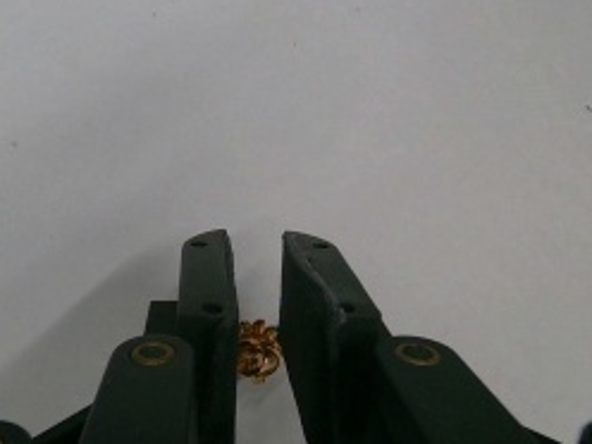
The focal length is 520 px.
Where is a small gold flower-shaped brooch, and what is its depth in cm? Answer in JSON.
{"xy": [259, 352], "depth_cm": 10.1}
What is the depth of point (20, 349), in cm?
11.0
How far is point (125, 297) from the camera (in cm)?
11.7
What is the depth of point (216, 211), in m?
0.127
